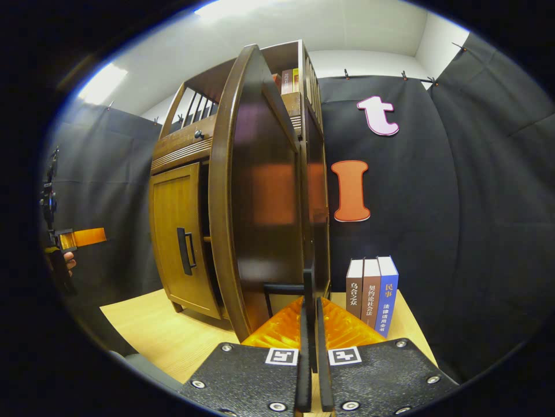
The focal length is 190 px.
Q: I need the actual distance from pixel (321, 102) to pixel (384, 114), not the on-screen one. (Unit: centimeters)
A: roughly 36.0 cm
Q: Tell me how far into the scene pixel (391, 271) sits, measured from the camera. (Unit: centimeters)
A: roughly 35.2 cm
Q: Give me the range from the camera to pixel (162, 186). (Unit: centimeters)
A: roughly 54.2 cm
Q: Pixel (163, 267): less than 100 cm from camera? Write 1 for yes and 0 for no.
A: 1
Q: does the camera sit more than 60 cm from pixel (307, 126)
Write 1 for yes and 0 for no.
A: 0
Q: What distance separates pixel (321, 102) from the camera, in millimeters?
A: roughly 862 mm
